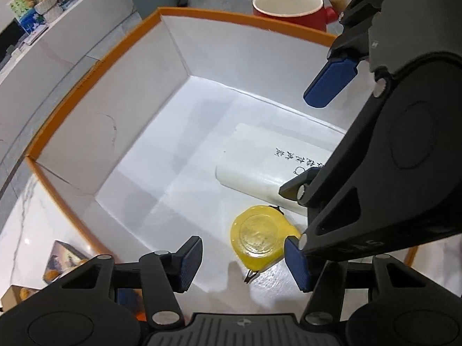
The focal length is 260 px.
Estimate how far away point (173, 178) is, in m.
0.27
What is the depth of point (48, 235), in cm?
26.8
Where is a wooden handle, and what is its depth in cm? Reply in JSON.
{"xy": [338, 2], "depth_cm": 23.2}
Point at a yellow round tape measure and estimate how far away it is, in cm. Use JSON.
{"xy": [258, 236], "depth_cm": 20.4}
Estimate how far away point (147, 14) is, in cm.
113.1
